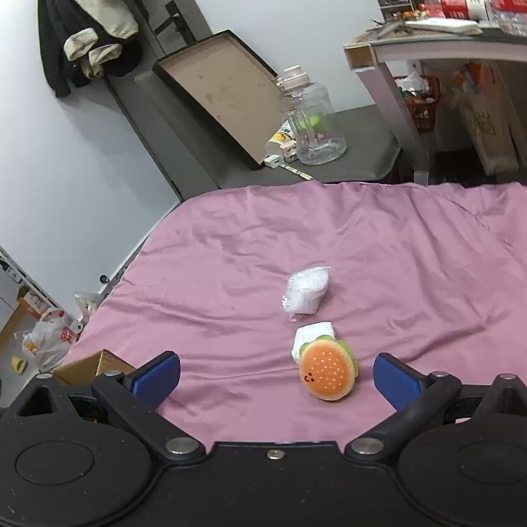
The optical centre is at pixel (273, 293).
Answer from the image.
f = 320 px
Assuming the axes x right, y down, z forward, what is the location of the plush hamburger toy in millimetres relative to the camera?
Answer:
[47, 78, 271]
